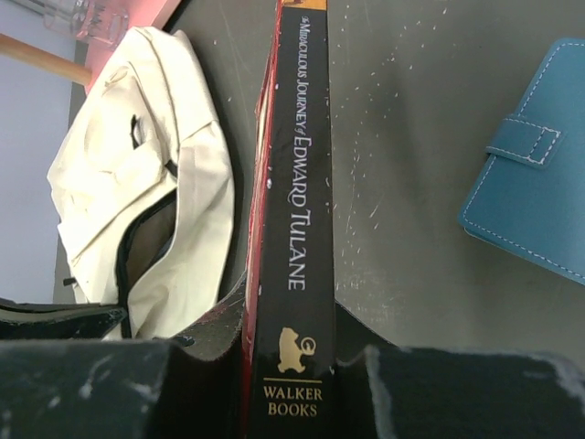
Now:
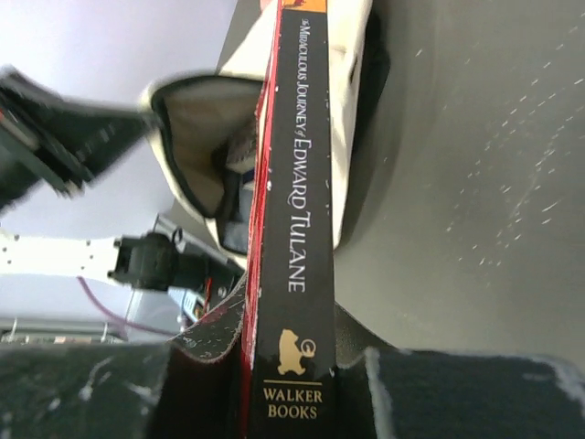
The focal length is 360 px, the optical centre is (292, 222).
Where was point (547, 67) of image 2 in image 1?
[331, 83]
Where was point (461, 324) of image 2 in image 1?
hidden
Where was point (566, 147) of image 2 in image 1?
[368, 150]
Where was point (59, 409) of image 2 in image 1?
on the gripper
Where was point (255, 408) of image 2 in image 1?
on the gripper
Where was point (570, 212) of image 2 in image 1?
[392, 211]
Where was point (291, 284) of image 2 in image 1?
moved
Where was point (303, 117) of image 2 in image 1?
moved
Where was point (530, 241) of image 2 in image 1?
[370, 251]
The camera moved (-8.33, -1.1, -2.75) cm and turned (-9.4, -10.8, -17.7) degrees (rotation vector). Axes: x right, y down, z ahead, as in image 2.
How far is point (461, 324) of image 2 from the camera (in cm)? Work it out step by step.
In image 1: hidden, so can't triangulate
Depth by eye ~ 30.0 cm
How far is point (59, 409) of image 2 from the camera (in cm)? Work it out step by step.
In image 1: it moves with the camera, so can't triangulate
Depth by eye ~ 3.0 cm
